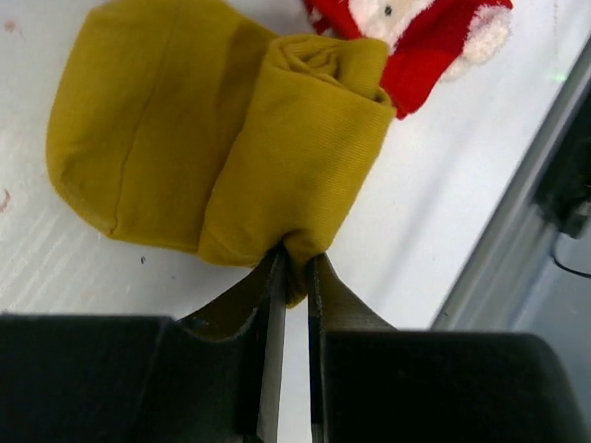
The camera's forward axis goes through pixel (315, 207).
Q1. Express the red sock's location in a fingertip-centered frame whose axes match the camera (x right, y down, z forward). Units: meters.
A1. (0.060, -0.099, 0.015)

